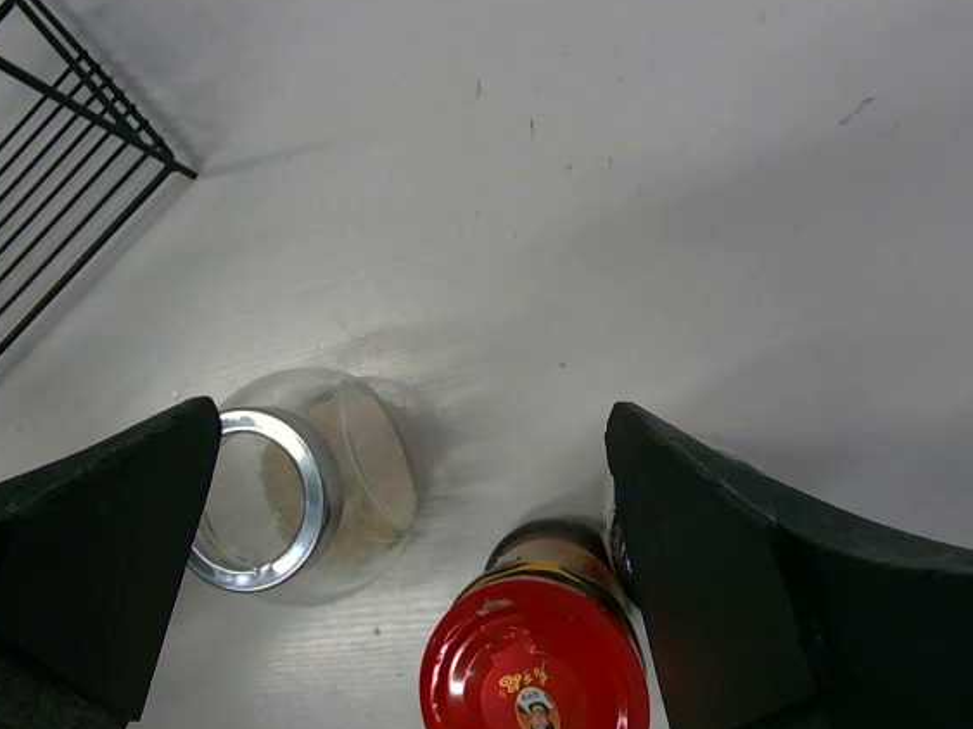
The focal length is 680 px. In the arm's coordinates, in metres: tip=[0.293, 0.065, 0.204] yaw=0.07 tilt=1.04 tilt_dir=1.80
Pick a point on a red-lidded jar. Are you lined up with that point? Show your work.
Red-lidded jar: at (534, 665)
Spot straight below the gripper: (530, 423)
Offset right in the image ≈ 0.018 m
Offset up in the image ≈ -0.068 m
Image right, in the arm's axes = (cos(yaw), sin(yaw)) = (cos(0.07), sin(0.07)) = (0.998, 0.070)
Image up, in the arm's axes = (-sin(yaw), cos(yaw)) = (-0.070, 0.998)
Move = offset right * image right + offset up * image up = 0.018 * (0.998, 0.070) + (-0.068) * (-0.070, 0.998) = (0.023, -0.067) m
Goal = tip + move = (0.293, 0.065) + (0.023, -0.067) = (0.316, -0.002) m
Distance to move = sqrt(0.023^2 + (-0.067)^2) = 0.071 m
Lined up (within 0.02 m)? 0.071 >= 0.02, so no
